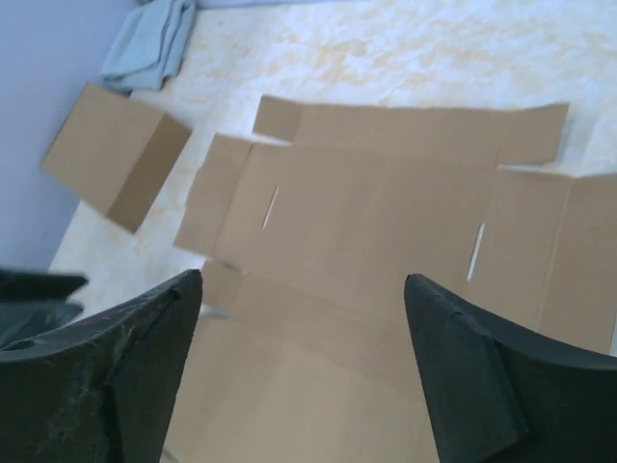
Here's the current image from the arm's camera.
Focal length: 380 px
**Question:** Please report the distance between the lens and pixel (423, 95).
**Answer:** 17.4 in

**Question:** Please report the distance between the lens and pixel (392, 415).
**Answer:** 14.1 in

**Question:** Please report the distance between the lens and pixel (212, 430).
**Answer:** 17.4 in

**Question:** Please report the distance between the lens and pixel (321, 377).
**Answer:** 15.7 in

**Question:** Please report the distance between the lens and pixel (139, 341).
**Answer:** 3.7 in

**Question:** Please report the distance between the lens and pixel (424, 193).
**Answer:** 16.1 in

